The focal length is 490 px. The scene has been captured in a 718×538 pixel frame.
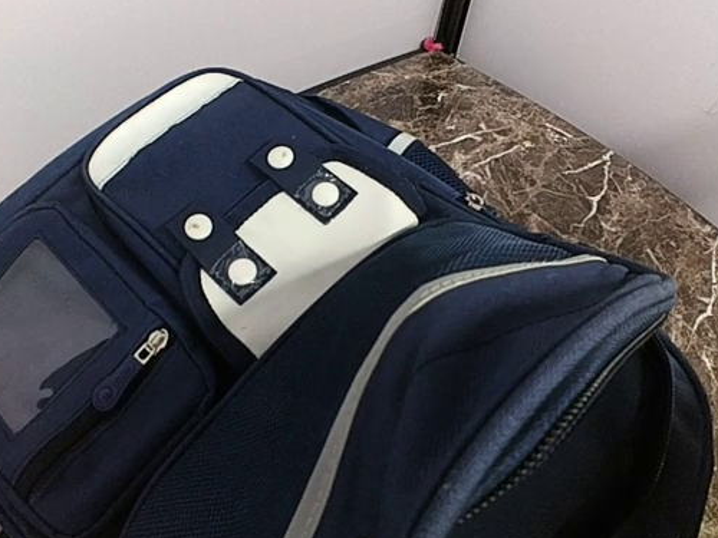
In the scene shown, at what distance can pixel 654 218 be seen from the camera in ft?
1.602

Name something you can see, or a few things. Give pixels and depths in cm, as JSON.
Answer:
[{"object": "navy-blue fabric student bag", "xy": [309, 423], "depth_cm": 15.1}]

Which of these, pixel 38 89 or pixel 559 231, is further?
pixel 559 231

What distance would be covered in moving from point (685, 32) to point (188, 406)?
65.0cm

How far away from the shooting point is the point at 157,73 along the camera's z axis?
1.359 feet

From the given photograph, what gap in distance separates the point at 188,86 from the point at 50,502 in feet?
0.687

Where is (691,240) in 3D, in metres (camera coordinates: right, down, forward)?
(0.378, -0.037, 0.475)

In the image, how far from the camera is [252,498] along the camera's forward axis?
0.142 meters

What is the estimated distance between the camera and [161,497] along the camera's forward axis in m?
0.144

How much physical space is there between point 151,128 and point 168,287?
3.65 inches

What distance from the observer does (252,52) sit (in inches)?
19.10

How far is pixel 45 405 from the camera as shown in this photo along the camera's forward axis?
0.160m

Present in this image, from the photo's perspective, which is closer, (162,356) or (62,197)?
(162,356)

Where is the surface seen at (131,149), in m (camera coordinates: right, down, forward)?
(-0.113, -0.060, 0.224)

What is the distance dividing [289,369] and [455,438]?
0.291 feet

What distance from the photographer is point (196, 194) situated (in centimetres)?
21.0

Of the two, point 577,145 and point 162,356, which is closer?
point 162,356

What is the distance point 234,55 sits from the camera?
1.542 feet
